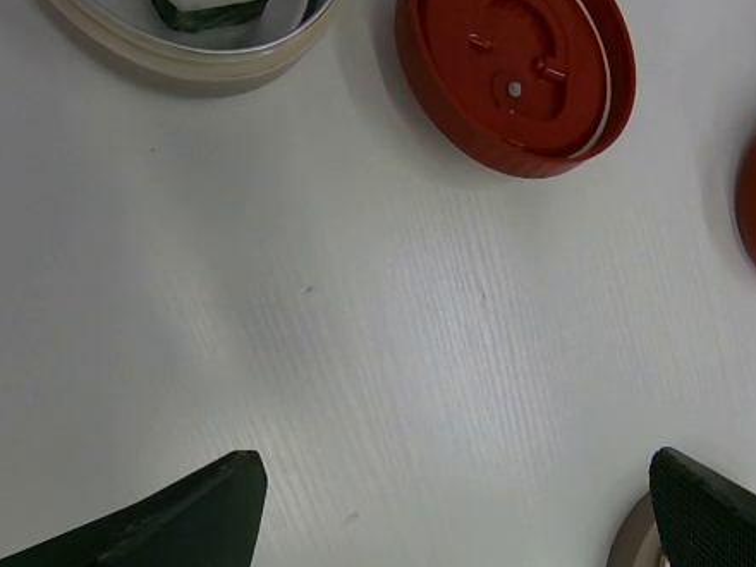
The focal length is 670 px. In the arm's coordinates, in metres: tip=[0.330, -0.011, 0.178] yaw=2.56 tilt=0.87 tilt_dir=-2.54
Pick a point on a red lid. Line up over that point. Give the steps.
Red lid: at (516, 54)
Spot straight below the gripper: (305, 396)
Gap right in the image ≈ 0.094 m
Gap up in the image ≈ 0.153 m
Image right, in the arm's axes = (cos(yaw), sin(yaw)) = (cos(2.56), sin(2.56)) = (-0.836, 0.549)
Image up, in the arm's axes = (-sin(yaw), cos(yaw)) = (-0.549, -0.836)
Move = gap right × image right + gap up × image up = 0.094 × (-0.836, 0.549) + 0.153 × (-0.549, -0.836) = (-0.163, -0.076) m
Target = tip + move = (0.330, -0.011) + (-0.163, -0.076) = (0.167, -0.087) m
Distance to move = √((-0.163)² + (-0.076)²) = 0.180 m
Lined up to begin with (within 0.02 m)? 0.180 ≥ 0.02, so no
